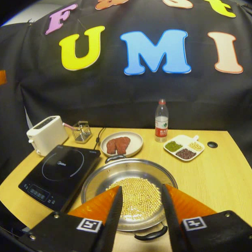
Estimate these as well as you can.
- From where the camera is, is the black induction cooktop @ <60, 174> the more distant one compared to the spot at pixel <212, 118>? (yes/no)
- No.
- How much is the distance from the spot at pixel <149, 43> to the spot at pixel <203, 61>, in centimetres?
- 29.0 centimetres.
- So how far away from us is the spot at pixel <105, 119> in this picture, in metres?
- 0.807 metres.
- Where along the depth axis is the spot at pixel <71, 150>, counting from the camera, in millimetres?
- 545 millimetres.
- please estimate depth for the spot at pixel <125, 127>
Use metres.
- 0.805 metres.
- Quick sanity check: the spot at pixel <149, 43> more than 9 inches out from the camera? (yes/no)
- Yes.
